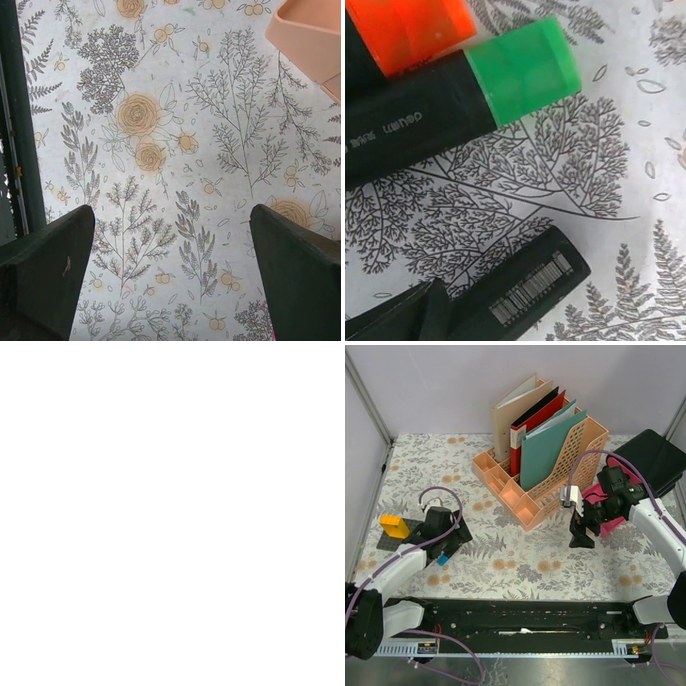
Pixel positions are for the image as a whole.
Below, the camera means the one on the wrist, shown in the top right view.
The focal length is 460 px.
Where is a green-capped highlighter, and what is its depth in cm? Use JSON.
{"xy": [412, 112], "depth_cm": 14.1}
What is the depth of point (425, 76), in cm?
14.1
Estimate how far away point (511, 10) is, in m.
0.16
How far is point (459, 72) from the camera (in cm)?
14.2
